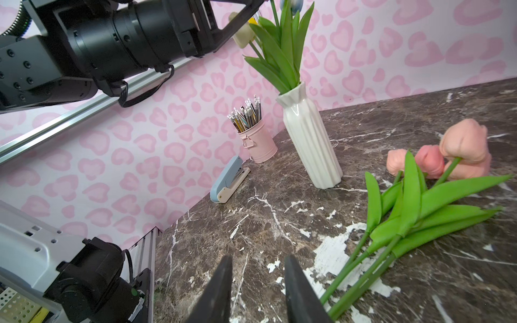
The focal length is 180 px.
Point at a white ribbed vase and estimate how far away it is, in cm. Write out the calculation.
Pixel: (302, 118)
Edges: (289, 91), (331, 187)
Size in the image = √((331 − 289)² + (187 − 91)²) = 105 px
Real size ≈ 17.7 cm
Depth = focal length × real size / size in the image = 180 × 17.7 / 105 = 30.3 cm
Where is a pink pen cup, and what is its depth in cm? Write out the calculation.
Pixel: (257, 139)
Edges: (246, 148), (271, 136)
Size in the image = √((271 − 246)² + (148 − 136)²) = 28 px
Real size ≈ 8.7 cm
Depth = focal length × real size / size in the image = 180 × 8.7 / 28 = 55.9 cm
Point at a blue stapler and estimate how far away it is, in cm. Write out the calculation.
Pixel: (234, 174)
Edges: (213, 201), (242, 162)
Size in the image = √((242 − 213)² + (201 − 162)²) = 49 px
Real size ≈ 14.2 cm
Depth = focal length × real size / size in the image = 180 × 14.2 / 49 = 52.2 cm
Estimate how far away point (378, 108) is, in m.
0.477
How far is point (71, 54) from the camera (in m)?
0.188
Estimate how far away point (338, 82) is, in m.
0.618
